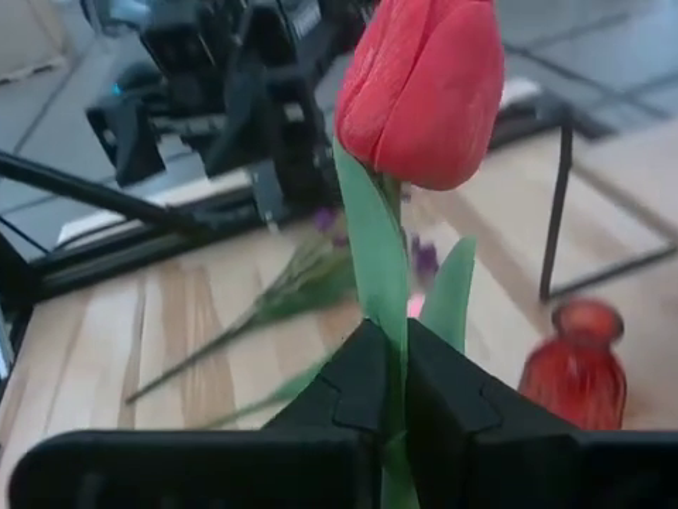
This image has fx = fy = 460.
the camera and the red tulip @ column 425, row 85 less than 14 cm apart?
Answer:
yes
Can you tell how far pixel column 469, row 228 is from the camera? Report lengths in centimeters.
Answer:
The depth is 49.9 cm.
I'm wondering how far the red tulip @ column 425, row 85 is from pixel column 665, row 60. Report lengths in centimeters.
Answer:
Looks like 306.0 cm.
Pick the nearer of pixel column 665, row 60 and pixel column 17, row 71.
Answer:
Looks like pixel column 665, row 60.
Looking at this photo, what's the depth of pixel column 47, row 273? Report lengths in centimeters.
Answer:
Roughly 57.2 cm.
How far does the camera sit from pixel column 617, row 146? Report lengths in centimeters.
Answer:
It's roughly 30.6 cm from the lens.
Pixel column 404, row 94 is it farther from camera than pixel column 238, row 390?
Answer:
no
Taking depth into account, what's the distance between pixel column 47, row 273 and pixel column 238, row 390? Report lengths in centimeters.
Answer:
33.8 cm
